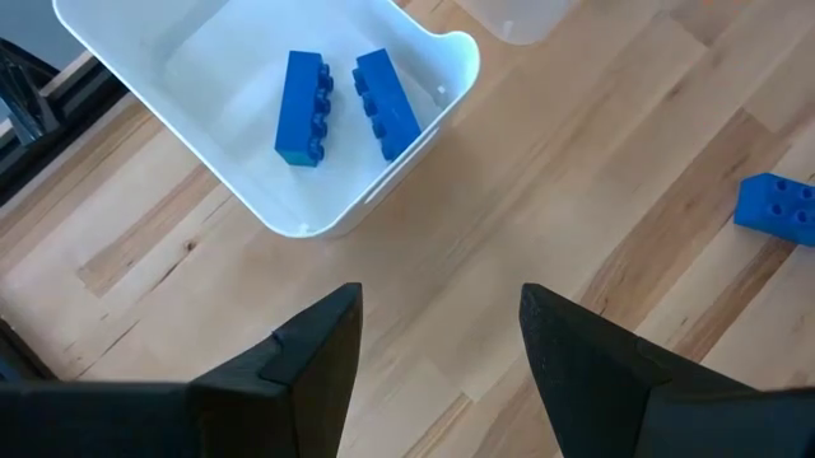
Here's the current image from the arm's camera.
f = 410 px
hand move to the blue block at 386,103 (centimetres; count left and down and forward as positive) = 2.5, -4.4, 16.5
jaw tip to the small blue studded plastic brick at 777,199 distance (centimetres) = 26.8
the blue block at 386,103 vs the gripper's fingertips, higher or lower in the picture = higher
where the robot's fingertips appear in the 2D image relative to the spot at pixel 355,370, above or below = above
